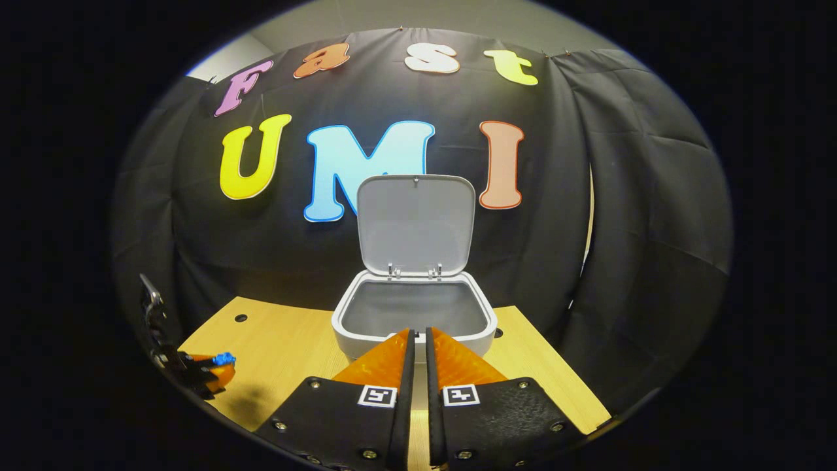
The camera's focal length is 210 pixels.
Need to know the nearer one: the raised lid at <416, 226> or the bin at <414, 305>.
The raised lid
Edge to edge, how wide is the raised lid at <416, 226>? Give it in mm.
200 millimeters
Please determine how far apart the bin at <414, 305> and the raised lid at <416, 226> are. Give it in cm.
19.5 centimeters
